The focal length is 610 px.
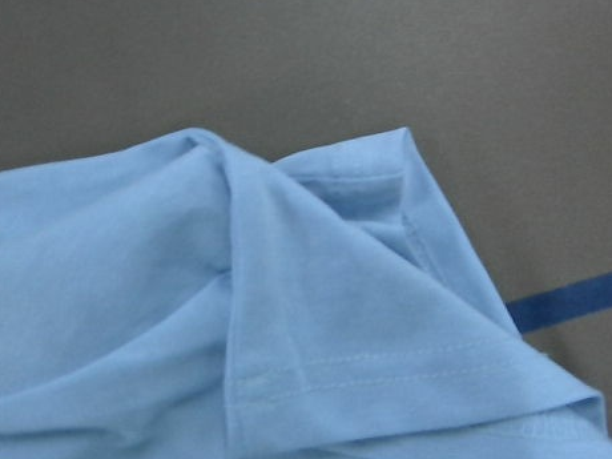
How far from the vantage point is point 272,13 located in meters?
0.19

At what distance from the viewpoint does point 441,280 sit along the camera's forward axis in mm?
179

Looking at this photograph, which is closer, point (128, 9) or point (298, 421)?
point (298, 421)

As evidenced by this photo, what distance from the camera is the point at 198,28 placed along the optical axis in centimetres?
19.1

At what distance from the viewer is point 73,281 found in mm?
160

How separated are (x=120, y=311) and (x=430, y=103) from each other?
0.11 m

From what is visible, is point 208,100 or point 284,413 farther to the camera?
point 208,100

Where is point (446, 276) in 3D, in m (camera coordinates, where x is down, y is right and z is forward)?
(0.013, 0.041, 0.180)

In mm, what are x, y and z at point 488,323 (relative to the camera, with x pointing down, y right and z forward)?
(26, 51, 171)

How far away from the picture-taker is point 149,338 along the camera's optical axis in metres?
0.16

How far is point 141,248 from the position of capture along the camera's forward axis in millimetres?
161

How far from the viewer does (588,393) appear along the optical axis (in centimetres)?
17.0

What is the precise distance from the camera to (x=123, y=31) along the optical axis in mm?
192

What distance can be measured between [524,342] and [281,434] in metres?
0.07

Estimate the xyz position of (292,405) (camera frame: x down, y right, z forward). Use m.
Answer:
(0.047, -0.004, 0.167)

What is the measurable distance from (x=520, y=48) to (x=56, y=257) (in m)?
0.15

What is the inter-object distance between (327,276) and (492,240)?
53 millimetres

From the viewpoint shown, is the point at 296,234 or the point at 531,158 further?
the point at 531,158

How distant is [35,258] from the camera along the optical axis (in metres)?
0.16

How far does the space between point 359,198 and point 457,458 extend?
7.6cm

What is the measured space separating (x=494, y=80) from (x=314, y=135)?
5.8cm
